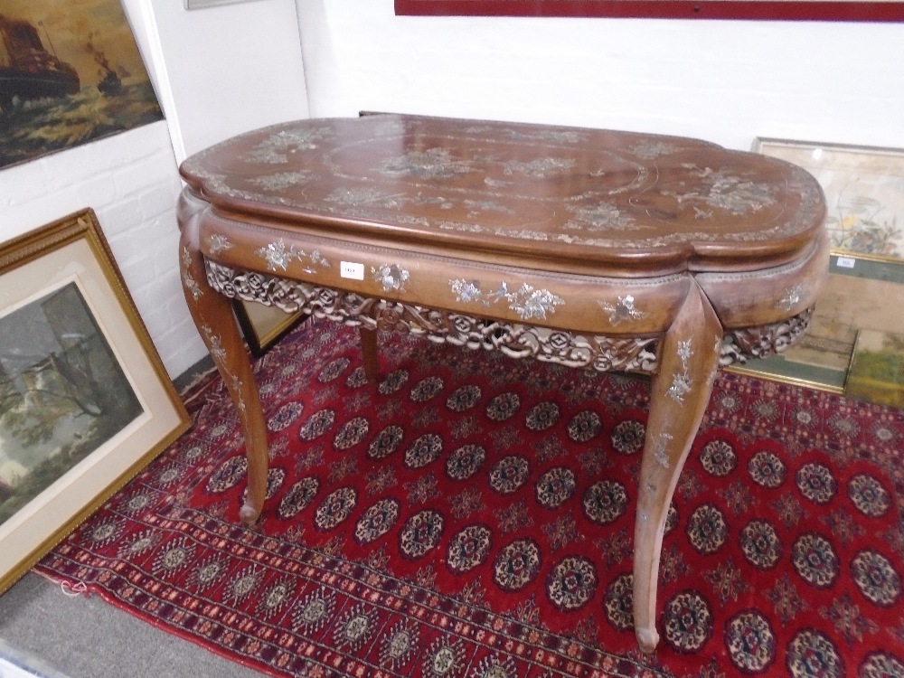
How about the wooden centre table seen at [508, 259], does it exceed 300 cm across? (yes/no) No.
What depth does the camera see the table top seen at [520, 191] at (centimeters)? 160.3 cm.
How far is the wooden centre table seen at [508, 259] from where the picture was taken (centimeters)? 139.4 cm.
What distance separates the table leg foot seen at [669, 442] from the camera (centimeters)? 144.7 cm.
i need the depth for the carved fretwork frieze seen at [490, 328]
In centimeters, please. 145.9 cm.
